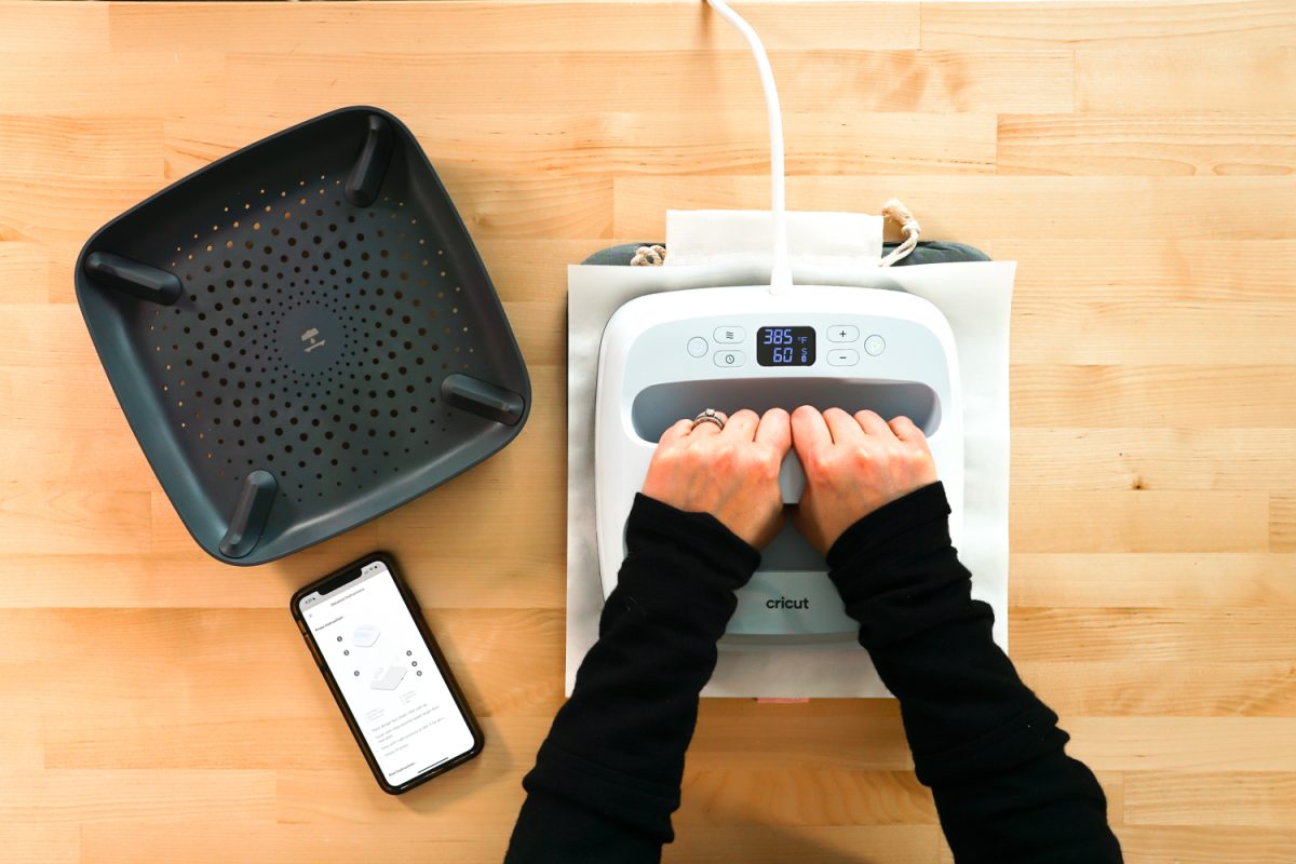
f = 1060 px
From the camera, how far is the surface at 1034,504?
=> 0.723 m
What distance is the black perforated tray seen at 302,337 from the camera at?
=> 0.686 m
How far does the cricut easypress heat press seen at 760,378 lie from the point of view of this shot?
=> 0.640 m
Using depth, how far is the black phone case seen at 432,650 from the cricut easypress heat press seen at 760,378?
=> 0.287 m
Please tell me the depth of the smartphone as seen from the camera.
=> 0.711 m
Is the black phone case in excess of 0.5 m from the lens? (Y/N)
=> Y
